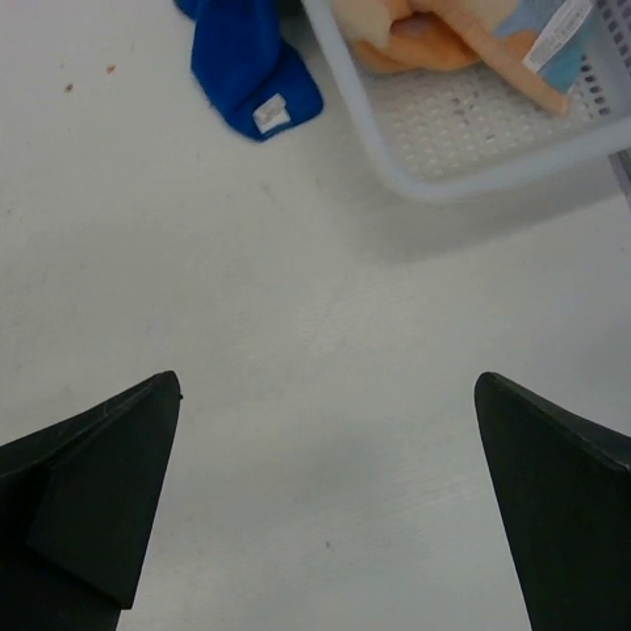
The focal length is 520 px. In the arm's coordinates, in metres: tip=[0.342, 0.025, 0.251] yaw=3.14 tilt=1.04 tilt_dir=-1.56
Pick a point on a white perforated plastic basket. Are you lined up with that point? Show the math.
White perforated plastic basket: pixel (452, 132)
Going straight down, the gripper lands at: (338, 399)
Offset right in the image ≈ 0.089 m
Offset up in the image ≈ 0.205 m
Image right, in the arm's axes = (cos(yaw), sin(yaw)) = (cos(3.14), sin(3.14)) = (-1.000, 0.002)
Image up, in the arm's axes = (-sin(yaw), cos(yaw)) = (-0.002, -1.000)
Move = offset right × image right + offset up × image up = 0.089 × (-1.000, 0.002) + 0.205 × (-0.002, -1.000) = (-0.089, -0.205) m
Goal = tip + move = (0.342, 0.025) + (-0.089, -0.205) = (0.253, -0.180) m
Length of the move = √((-0.089)² + (-0.205)²) = 0.223 m
Lined up (within 0.02 m)? 0.223 ≥ 0.02, so no
